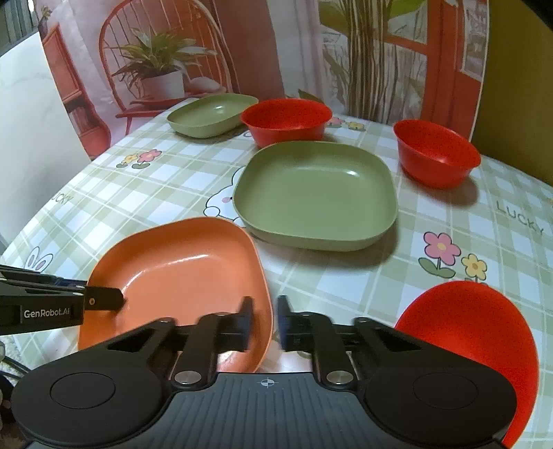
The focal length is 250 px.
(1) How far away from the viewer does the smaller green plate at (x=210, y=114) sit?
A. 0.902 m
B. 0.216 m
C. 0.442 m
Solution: C
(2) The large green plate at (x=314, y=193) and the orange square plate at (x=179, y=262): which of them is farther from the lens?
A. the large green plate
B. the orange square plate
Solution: A
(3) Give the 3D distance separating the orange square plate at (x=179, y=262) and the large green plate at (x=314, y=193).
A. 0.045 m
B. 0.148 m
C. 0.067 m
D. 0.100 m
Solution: B
